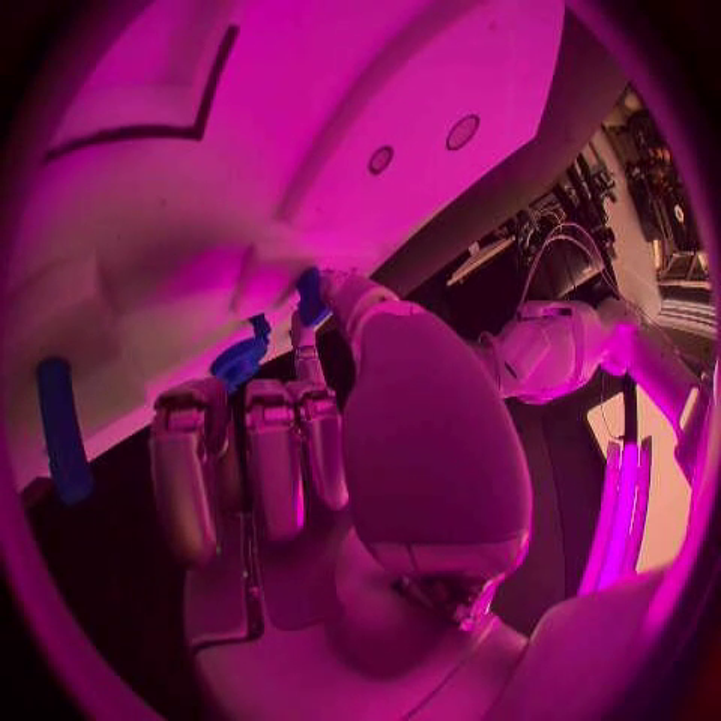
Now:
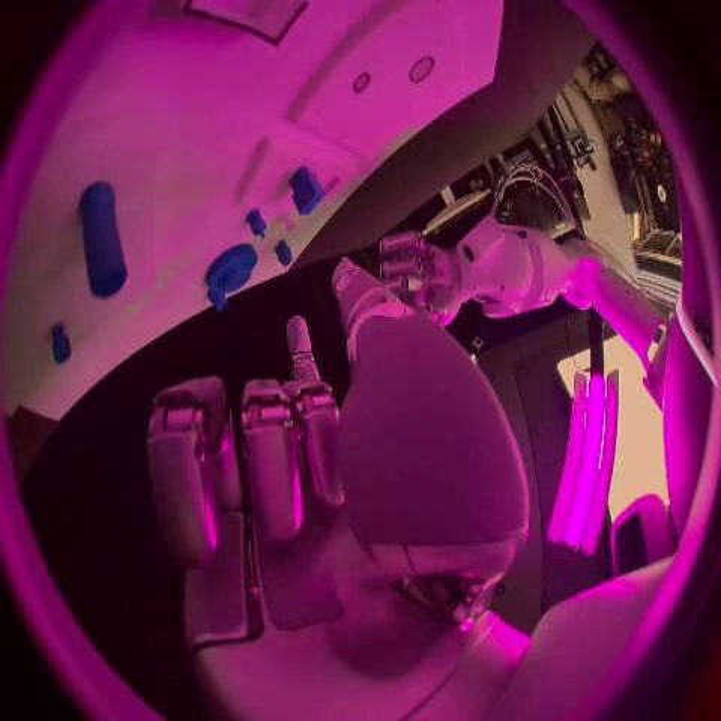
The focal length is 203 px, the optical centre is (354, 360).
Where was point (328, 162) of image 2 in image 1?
[340, 257]
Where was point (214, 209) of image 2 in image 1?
[206, 322]
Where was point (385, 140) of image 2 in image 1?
[410, 220]
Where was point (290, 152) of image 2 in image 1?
[288, 258]
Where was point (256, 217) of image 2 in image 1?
[260, 321]
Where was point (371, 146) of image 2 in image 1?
[393, 229]
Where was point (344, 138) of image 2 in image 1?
[359, 230]
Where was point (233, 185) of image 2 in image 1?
[223, 299]
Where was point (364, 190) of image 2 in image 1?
[386, 267]
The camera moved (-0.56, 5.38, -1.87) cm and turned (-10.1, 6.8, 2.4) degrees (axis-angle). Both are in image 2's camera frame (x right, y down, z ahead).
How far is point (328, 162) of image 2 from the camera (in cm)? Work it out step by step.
Same point in image 1: (340, 257)
Lens distortion: too large to triangulate
Depth: about 14.0 cm
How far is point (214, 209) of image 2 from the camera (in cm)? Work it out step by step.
Same point in image 1: (206, 322)
Lens distortion: too large to triangulate
Depth: about 10.8 cm
